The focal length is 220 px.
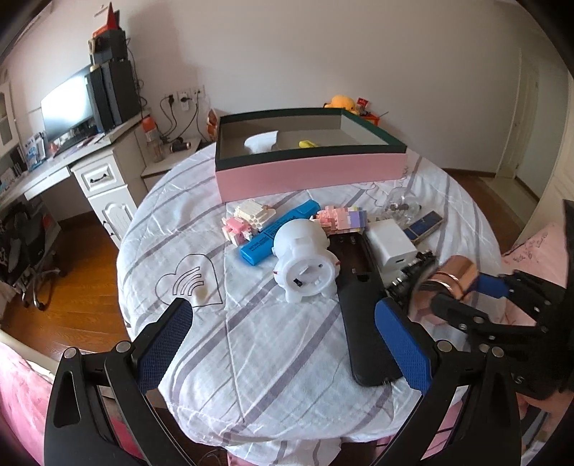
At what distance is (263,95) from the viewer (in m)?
1.145

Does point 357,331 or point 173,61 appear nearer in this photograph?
point 357,331

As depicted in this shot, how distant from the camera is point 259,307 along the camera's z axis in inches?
6.76

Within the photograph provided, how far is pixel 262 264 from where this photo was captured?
203mm

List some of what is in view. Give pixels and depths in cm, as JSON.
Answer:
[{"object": "blue marker", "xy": [259, 246], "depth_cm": 20.7}]

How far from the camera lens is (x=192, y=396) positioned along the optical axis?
0.394 feet

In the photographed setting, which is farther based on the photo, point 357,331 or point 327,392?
point 357,331

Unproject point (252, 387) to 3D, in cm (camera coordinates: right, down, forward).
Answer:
(-2.0, 10.4, 12.5)

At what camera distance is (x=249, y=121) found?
417 mm

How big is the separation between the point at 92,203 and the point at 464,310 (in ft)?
4.388

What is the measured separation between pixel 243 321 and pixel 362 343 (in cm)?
9.1

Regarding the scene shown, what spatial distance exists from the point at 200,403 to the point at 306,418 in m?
0.075

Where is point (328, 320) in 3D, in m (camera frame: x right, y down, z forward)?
(0.037, 0.066, 0.161)

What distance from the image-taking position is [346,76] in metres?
1.114

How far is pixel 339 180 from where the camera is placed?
0.294 m

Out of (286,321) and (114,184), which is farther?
(114,184)

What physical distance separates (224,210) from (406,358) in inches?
9.59

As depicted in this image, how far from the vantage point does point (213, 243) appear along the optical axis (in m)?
0.223
